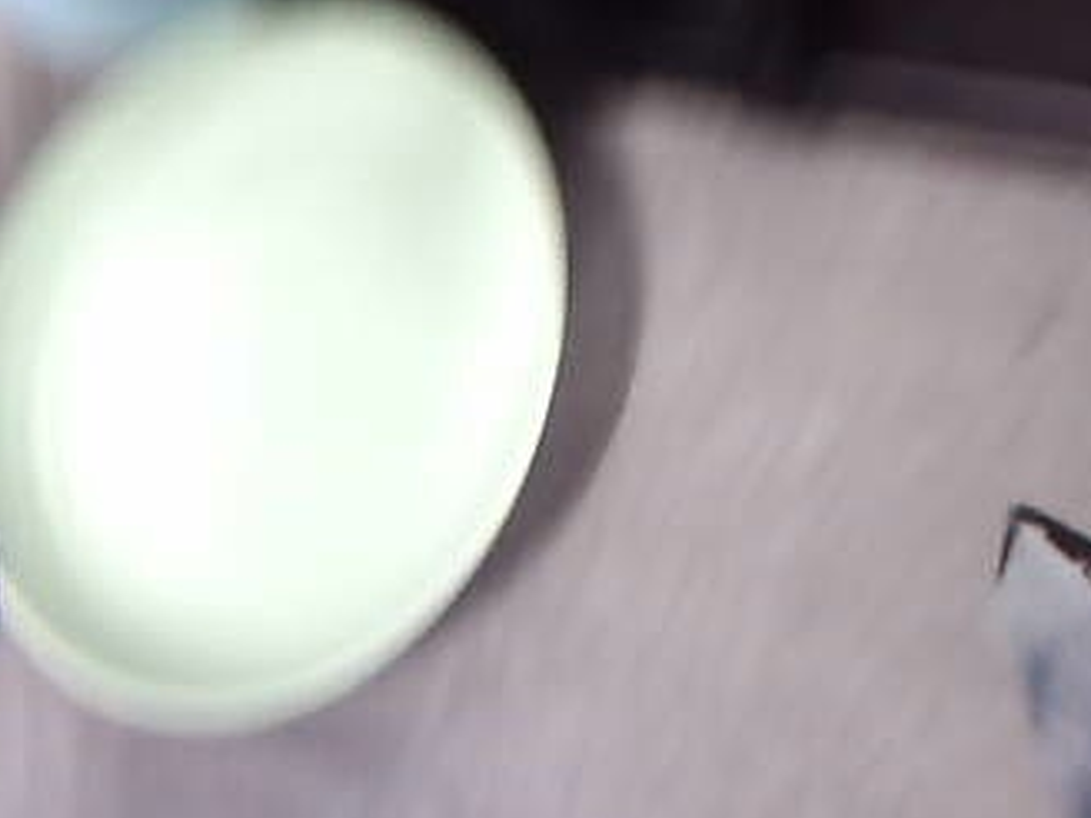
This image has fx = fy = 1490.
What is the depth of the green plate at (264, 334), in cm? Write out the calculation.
Physical size ≈ 20.0 cm
Edges: (262, 8), (262, 723)
Size in pixels = 723 − 8 = 715 px
Depth = focal length × physical size / size in pixels = 1490 × 20.0 / 715 = 41.7 cm
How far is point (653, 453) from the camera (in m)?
0.377
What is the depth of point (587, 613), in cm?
37.3
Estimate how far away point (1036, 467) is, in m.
0.332
